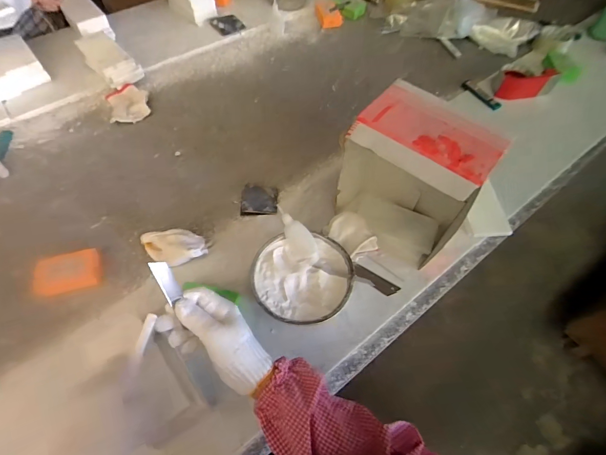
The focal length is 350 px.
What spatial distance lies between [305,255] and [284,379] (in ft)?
0.75

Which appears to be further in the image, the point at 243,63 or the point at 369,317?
the point at 243,63

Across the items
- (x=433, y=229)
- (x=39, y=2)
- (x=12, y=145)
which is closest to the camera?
(x=433, y=229)

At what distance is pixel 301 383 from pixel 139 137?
676mm

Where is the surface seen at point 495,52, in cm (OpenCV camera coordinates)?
(59.2, -54.0, 106.9)

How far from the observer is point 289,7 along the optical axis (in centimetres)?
109.6

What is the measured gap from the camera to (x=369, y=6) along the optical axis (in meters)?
1.15

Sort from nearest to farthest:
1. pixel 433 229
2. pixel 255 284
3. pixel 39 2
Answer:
pixel 255 284, pixel 433 229, pixel 39 2

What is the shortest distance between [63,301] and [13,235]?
181 millimetres

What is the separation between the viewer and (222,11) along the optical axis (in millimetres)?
1103

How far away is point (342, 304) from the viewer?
536 millimetres

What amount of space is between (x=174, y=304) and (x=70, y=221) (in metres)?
0.41

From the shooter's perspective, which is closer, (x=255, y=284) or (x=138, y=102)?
(x=255, y=284)

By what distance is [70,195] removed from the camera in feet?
2.28

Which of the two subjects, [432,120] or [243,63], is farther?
[243,63]

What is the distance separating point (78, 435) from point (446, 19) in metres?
1.28

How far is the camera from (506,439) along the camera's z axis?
131.2cm

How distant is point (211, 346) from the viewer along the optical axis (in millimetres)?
387

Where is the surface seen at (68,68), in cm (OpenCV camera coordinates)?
(-60.9, -41.2, 91.0)

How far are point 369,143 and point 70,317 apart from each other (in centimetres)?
54.8

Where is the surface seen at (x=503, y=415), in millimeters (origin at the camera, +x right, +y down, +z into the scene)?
(799, 749, 1359)

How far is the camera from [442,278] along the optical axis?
0.64 meters

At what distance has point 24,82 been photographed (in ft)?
2.73
